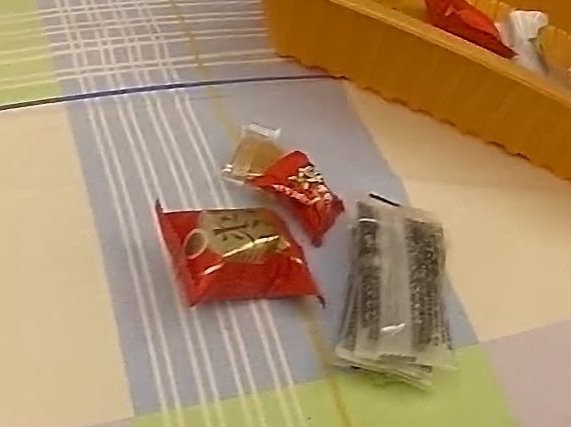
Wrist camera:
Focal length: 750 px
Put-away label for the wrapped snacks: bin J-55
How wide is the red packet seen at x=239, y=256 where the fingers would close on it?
3.6 cm
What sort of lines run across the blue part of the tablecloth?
Thin white stripes
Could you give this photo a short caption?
Wrapped snacks on a checked tablecloth
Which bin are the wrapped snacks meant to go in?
Bin J-55
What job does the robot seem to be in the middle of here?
Sorting small wrapped packets
